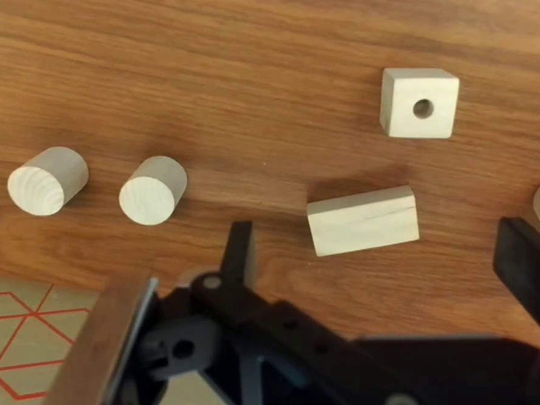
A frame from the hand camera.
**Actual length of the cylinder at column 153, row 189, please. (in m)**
From one end to the other, the cylinder at column 153, row 189 is roughly 0.040 m.

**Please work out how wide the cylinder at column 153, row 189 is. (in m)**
The cylinder at column 153, row 189 has a width of 0.028 m.

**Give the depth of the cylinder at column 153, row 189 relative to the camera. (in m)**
From the viewpoint of this photo, the cylinder at column 153, row 189 is 0.234 m away.

